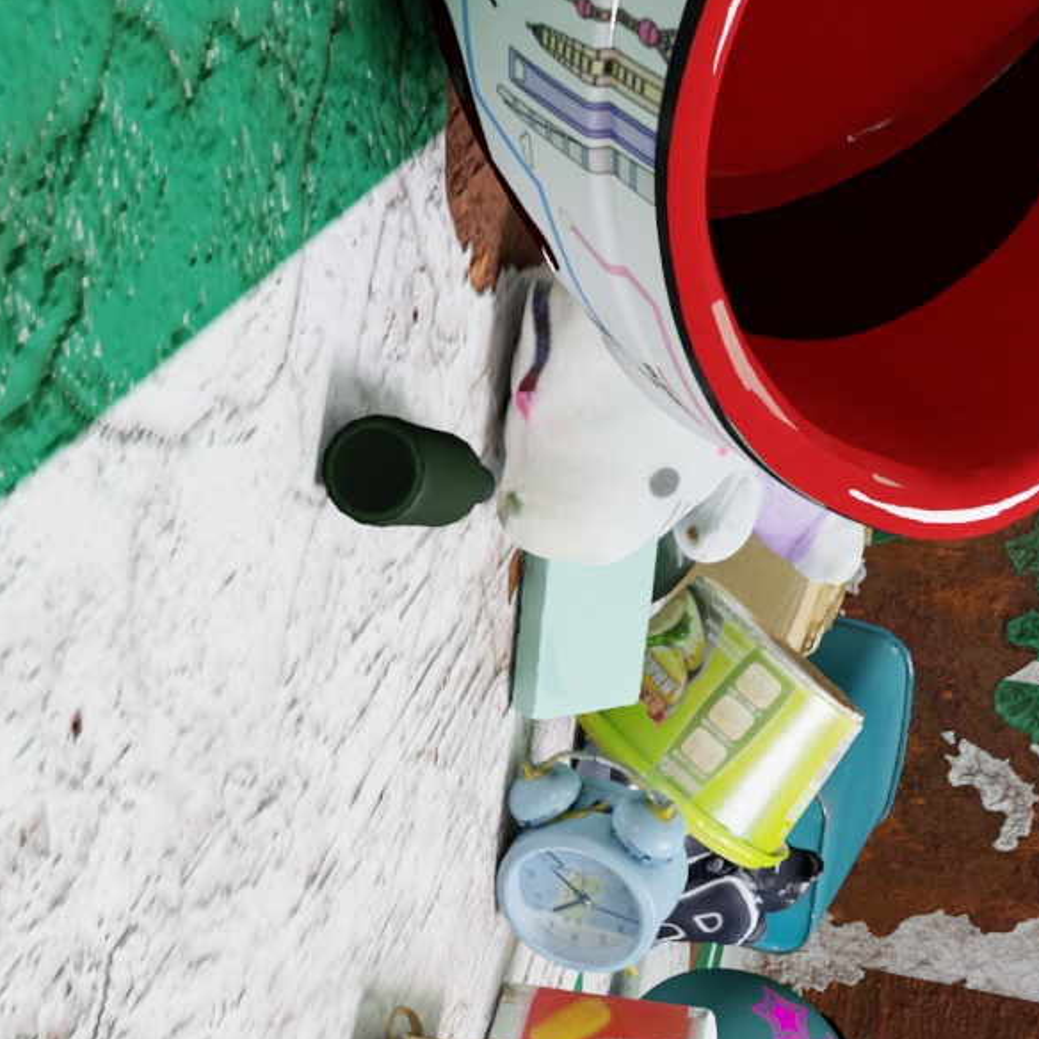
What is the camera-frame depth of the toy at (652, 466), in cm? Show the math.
Edges: (523, 307), (857, 575)
Physical size across the line of sight ≈ 18.4 cm
Apparent size = √((857 - 523)² + (575 - 307)²) = 428 px
Focal length ≈ 1630 px
Distance from the camera = focal length · physical size / apparent size = 1630 · 18.4 / 428 = 70.1 cm
